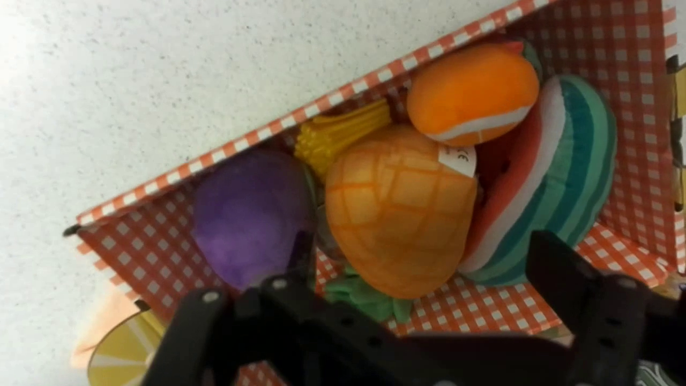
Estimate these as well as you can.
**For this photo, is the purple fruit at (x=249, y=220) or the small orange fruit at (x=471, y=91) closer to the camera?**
The small orange fruit is in front.

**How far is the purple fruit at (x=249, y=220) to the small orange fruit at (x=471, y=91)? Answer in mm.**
Straight line: 125 mm.

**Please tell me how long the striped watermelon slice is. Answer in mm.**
About 114 mm.

